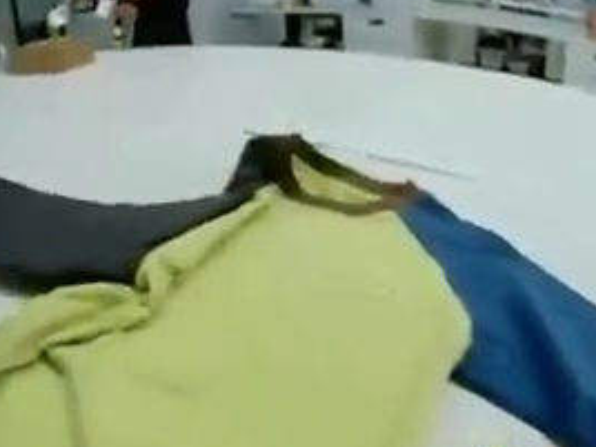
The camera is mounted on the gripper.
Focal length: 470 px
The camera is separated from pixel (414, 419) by 20.7 centimetres.
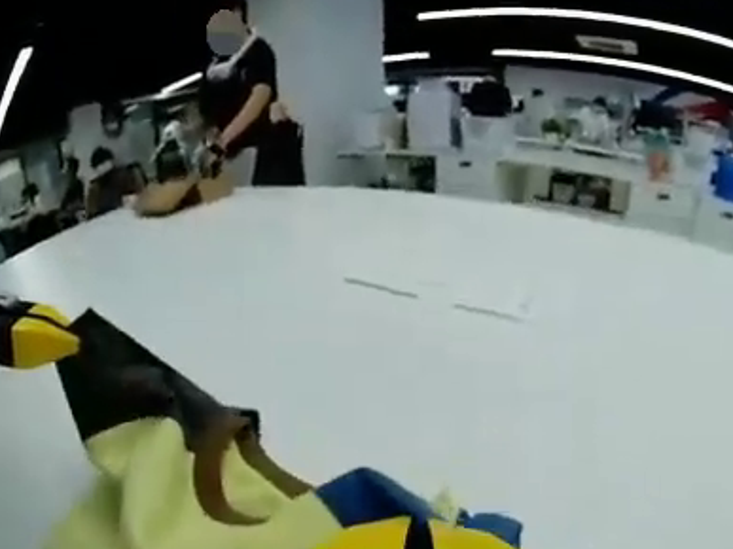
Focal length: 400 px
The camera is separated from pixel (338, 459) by 27.2 centimetres.
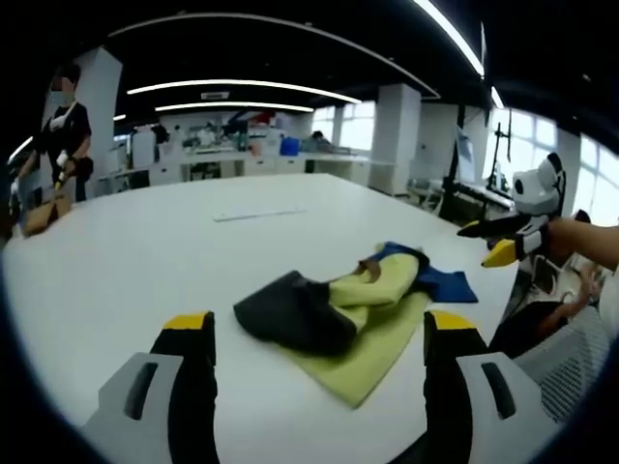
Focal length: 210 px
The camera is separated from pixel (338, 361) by 18.9 centimetres.
